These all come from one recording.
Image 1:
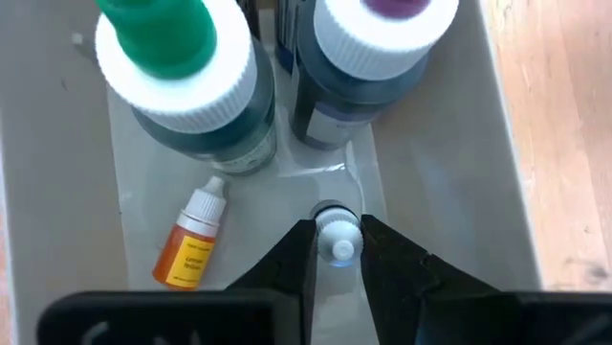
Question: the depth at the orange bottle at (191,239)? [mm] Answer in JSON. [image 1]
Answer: {"estimate_mm": 127}

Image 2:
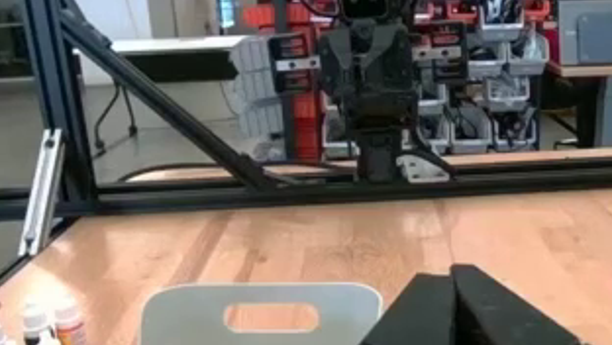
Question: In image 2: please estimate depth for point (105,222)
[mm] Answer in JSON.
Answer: {"estimate_mm": 765}

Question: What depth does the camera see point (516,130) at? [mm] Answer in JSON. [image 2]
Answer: {"estimate_mm": 2243}

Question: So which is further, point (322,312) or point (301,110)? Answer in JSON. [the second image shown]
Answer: {"estimate": "point (301,110)"}

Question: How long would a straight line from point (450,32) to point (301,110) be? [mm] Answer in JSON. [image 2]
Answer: {"estimate_mm": 746}

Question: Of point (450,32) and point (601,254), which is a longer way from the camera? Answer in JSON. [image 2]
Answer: {"estimate": "point (450,32)"}

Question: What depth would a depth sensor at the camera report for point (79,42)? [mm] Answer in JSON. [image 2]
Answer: {"estimate_mm": 732}

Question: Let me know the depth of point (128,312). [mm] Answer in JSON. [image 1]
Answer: {"estimate_mm": 35}

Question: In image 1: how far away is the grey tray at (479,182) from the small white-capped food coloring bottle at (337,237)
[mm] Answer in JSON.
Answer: {"estimate_mm": 44}

